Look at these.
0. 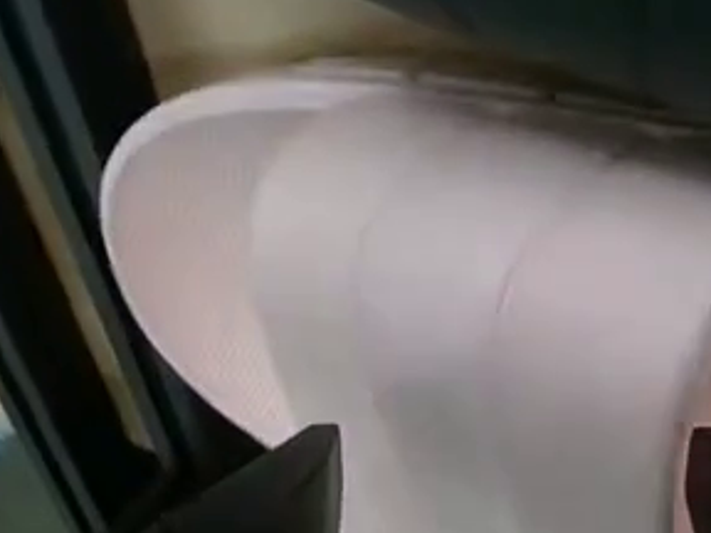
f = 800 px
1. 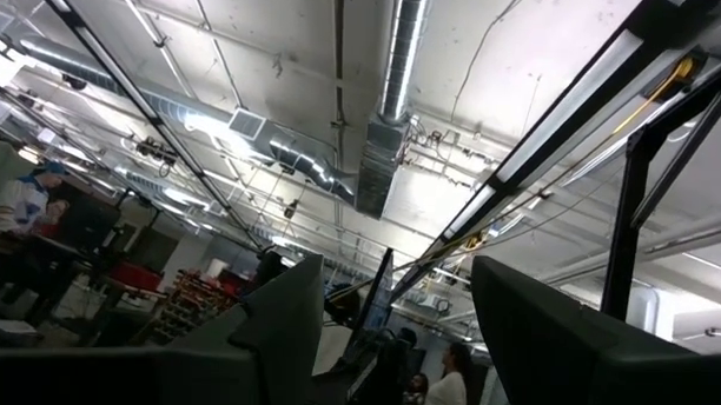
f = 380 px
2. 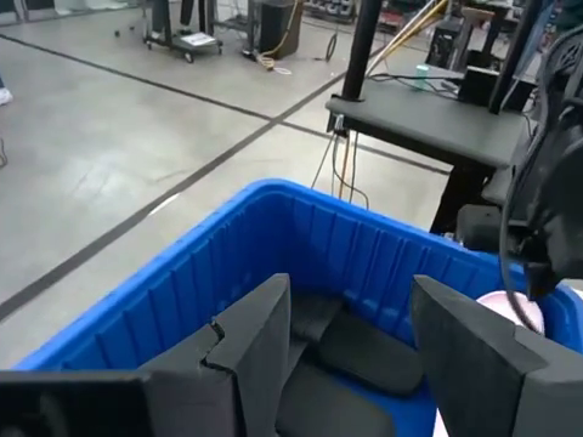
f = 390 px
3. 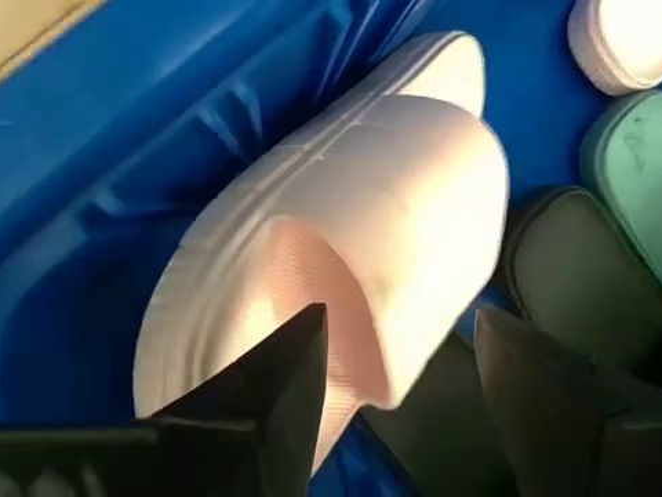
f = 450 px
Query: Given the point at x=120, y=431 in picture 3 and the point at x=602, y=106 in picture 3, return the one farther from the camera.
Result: point at x=602, y=106 in picture 3
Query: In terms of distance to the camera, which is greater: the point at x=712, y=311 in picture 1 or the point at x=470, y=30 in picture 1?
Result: point at x=712, y=311 in picture 1
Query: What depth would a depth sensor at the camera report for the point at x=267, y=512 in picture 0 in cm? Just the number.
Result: 7.8
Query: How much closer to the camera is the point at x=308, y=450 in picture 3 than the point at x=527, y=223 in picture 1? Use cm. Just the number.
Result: 375.3
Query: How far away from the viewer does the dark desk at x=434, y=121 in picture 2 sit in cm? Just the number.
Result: 97.5
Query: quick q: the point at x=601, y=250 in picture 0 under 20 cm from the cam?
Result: yes
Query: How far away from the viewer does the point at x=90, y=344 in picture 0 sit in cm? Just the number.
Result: 23.6
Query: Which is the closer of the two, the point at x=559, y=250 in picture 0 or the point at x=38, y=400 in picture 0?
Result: point at x=559, y=250 in picture 0
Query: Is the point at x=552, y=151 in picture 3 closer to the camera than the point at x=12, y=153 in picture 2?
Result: yes
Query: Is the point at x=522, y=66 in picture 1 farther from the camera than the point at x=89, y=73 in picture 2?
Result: no
